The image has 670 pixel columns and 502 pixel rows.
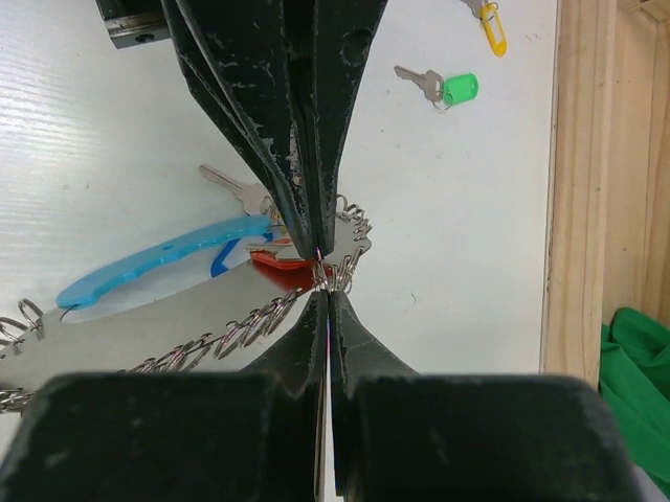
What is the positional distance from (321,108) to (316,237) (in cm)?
5.1

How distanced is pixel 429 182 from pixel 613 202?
1.008 feet

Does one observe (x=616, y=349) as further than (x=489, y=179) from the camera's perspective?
Yes

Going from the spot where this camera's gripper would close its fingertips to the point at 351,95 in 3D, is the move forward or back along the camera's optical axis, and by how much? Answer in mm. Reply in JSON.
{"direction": "back", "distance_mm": 42}

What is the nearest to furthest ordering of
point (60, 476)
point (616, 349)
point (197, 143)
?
point (60, 476)
point (197, 143)
point (616, 349)

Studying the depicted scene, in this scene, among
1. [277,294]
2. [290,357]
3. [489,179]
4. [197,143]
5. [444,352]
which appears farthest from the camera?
[489,179]

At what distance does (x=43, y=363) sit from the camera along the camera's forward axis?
0.205m

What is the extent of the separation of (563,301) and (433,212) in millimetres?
186

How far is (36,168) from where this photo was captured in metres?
0.207

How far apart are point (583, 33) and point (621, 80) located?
0.138 metres

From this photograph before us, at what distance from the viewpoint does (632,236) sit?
1.728ft

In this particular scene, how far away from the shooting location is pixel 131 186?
23.0 cm

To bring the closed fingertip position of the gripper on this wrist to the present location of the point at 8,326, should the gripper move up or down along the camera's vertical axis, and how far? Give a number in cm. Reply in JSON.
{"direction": "down", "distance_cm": 2.1}

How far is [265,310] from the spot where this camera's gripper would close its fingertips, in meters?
0.027

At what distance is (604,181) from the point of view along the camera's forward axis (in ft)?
1.292

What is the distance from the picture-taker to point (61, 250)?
0.214 metres

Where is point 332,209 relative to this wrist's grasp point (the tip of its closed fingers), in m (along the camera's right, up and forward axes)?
(0.001, 0.031, -0.012)

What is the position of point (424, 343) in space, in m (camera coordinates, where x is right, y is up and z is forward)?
(0.077, -0.078, 0.349)

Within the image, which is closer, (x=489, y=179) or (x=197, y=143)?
(x=197, y=143)

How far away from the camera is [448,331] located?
363 millimetres

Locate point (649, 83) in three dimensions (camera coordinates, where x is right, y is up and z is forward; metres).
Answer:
(0.417, 0.225, 0.536)

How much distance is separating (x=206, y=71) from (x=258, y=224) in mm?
147

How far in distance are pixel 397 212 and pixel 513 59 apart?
8.48 inches

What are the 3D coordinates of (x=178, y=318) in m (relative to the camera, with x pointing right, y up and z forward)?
(-0.091, -0.038, 0.236)

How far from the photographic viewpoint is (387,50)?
1.051ft

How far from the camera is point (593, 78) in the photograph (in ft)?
1.310

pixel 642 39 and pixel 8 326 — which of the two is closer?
pixel 8 326
